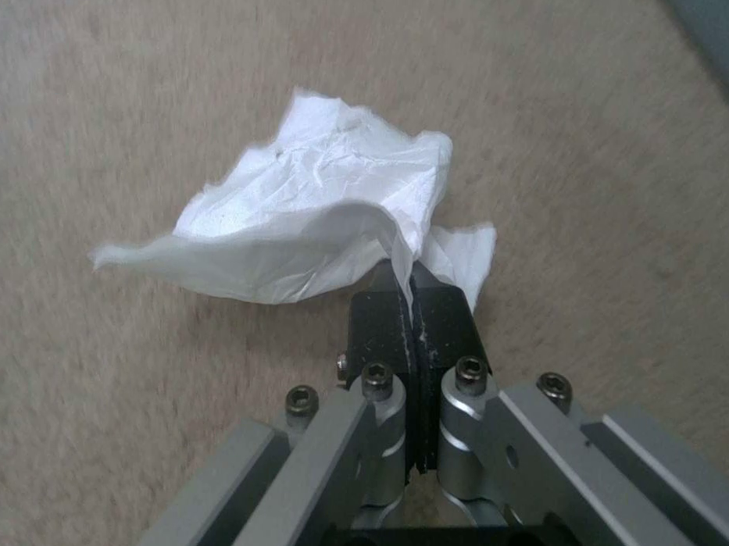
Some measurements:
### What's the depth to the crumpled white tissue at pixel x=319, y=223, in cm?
13.7

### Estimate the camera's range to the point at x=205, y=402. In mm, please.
136

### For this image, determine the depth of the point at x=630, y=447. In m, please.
0.071

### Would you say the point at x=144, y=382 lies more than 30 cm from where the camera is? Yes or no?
No

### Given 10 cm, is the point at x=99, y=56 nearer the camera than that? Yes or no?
No

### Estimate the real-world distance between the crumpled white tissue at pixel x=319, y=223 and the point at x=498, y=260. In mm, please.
85

